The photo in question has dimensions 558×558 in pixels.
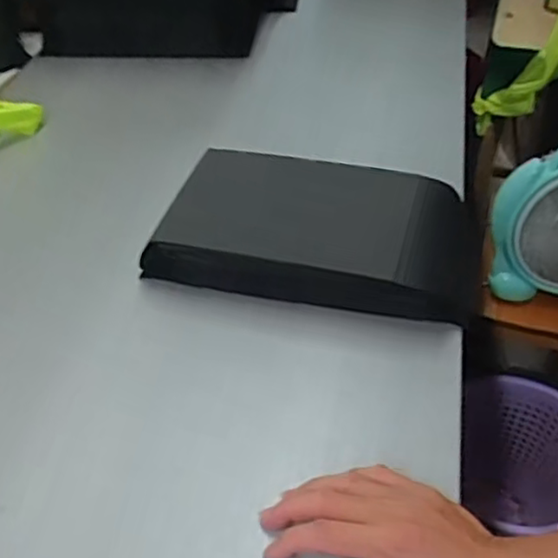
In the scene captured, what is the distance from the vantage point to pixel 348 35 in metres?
1.171

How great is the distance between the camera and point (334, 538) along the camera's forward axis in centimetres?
39.4

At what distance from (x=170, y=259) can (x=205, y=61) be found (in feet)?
1.515

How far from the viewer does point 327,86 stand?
113.8 centimetres

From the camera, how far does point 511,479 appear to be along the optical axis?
121.6cm

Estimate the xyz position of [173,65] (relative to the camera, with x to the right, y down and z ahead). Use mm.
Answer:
(-147, -295, 959)

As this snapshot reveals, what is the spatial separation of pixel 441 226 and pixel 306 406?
0.918 ft

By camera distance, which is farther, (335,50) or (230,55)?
(335,50)

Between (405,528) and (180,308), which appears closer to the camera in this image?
(405,528)

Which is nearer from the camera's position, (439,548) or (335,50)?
(439,548)

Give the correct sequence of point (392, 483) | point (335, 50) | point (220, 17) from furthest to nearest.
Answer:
point (335, 50)
point (220, 17)
point (392, 483)

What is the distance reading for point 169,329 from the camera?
1.899ft

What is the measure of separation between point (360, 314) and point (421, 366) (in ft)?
0.244

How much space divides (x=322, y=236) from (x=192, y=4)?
0.379 metres

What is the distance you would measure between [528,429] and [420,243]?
0.602m

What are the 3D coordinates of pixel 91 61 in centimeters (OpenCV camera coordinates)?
(-25.9, -29.8, 95.1)

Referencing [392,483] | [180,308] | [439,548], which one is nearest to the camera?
[439,548]

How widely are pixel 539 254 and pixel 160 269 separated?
0.598 metres

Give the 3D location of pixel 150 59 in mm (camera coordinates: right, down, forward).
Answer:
(-177, -300, 948)

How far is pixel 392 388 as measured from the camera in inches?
20.45

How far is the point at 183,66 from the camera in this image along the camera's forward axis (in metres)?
0.961

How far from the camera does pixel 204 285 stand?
1.982ft

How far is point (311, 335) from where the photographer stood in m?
0.566
